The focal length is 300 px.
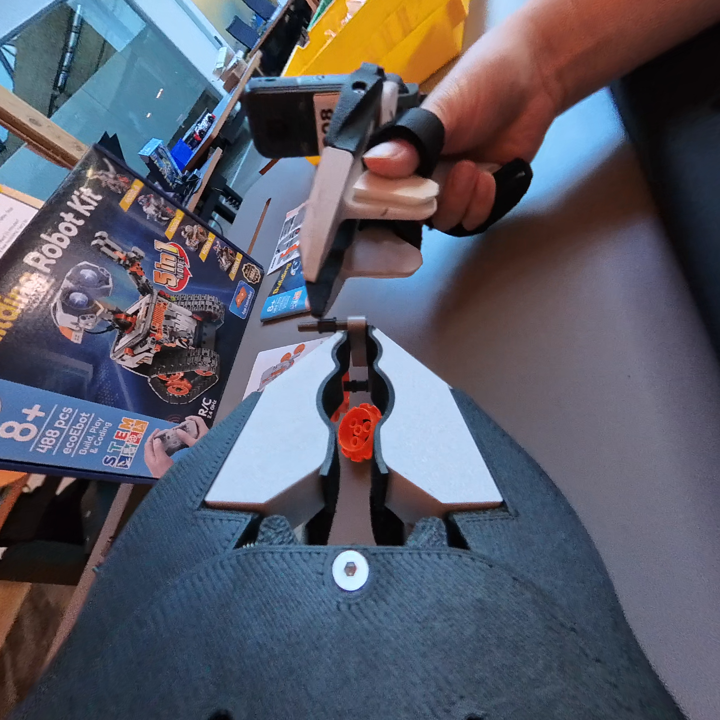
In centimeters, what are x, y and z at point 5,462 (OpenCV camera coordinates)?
(-28.7, 8.3, 24.4)

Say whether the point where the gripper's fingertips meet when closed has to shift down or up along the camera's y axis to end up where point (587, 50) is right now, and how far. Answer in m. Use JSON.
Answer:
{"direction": "up", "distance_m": 0.148}

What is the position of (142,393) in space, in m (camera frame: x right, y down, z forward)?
(-0.232, 0.036, 0.322)

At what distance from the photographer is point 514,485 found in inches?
2.65

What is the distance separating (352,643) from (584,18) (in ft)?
0.863

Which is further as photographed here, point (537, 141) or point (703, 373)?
point (537, 141)

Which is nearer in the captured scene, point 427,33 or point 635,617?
point 635,617

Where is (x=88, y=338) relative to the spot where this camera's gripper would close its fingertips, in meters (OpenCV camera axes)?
(-0.264, -0.007, 0.141)

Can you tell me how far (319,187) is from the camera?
14.0cm

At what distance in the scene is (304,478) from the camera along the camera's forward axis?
0.069 metres

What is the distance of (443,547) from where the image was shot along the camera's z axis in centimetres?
5.7

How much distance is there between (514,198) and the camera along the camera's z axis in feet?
0.610

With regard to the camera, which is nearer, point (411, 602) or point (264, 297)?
point (411, 602)

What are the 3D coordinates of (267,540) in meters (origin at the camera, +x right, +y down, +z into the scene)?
(-0.018, 0.034, 0.057)

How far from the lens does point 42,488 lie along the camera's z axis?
3.838 ft

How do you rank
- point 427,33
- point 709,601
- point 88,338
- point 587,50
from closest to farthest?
1. point 709,601
2. point 587,50
3. point 88,338
4. point 427,33

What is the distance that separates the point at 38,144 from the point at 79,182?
3151 millimetres

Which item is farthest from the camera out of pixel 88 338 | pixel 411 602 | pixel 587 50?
pixel 88 338

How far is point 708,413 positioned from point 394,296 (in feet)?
0.636

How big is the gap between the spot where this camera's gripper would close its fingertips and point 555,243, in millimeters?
139

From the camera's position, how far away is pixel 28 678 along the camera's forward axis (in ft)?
7.098

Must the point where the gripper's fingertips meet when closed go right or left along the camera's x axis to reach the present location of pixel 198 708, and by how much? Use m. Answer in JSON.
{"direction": "left", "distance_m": 0.020}

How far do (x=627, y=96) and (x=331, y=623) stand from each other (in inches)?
11.29

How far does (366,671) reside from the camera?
4.0 cm

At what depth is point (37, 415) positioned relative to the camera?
0.261 m

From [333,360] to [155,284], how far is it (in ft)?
1.104

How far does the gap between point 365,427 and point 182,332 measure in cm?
27.7
